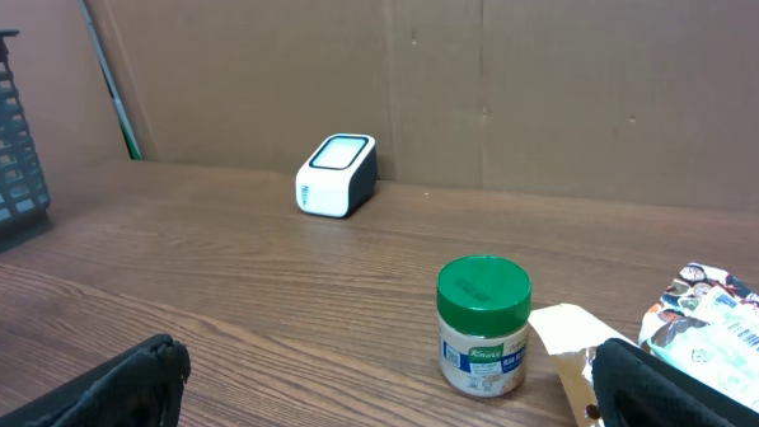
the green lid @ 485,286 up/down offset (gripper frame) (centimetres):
down by 10
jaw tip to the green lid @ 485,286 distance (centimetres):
20
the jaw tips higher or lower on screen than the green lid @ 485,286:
lower
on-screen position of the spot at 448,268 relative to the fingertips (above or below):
above
